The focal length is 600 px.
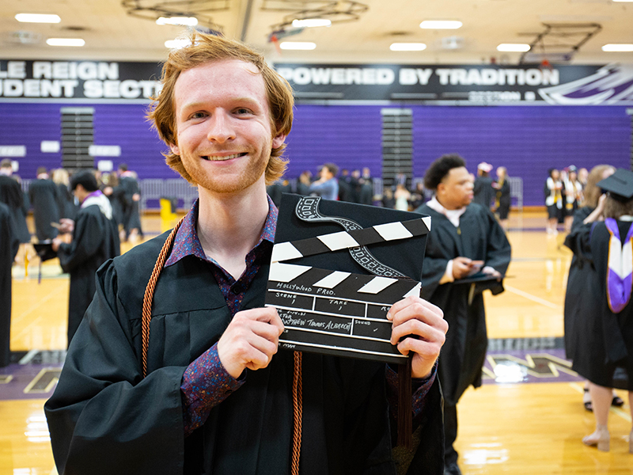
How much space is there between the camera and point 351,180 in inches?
725

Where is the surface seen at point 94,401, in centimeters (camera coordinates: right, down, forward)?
(-49, 36, 131)

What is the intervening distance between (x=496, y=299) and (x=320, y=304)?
341 inches

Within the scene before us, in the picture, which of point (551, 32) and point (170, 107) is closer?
point (170, 107)

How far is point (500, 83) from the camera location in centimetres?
2162

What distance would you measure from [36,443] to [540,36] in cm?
1860

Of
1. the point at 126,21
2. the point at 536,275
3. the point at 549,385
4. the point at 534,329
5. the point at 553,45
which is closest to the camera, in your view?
the point at 549,385

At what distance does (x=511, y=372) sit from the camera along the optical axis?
6223 mm

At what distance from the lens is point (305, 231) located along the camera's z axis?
141cm

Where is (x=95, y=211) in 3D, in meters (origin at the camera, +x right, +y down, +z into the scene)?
(-2.29, -0.27, 6.20)

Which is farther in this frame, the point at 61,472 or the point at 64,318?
the point at 64,318

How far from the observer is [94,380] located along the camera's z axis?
52.3 inches

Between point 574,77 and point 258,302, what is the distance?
24128 millimetres

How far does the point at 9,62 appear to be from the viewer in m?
18.8

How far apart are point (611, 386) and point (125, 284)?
4251mm

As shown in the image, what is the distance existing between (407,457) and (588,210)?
4751 millimetres

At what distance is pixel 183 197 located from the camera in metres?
21.9

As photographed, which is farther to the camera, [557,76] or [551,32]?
[557,76]

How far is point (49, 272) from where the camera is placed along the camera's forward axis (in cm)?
1201

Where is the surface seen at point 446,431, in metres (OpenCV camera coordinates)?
(0.89, 1.33, 4.11)

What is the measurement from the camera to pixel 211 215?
1.57 metres

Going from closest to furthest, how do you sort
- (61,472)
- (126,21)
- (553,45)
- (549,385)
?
(61,472) → (549,385) → (126,21) → (553,45)

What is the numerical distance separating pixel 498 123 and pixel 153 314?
923 inches
